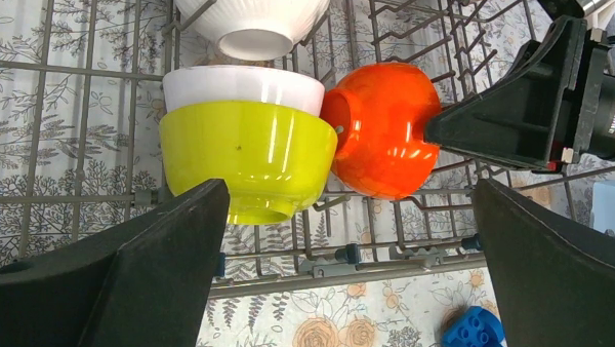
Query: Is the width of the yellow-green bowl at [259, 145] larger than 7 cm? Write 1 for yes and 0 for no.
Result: 1
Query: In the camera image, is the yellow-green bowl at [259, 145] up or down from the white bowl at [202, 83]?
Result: down
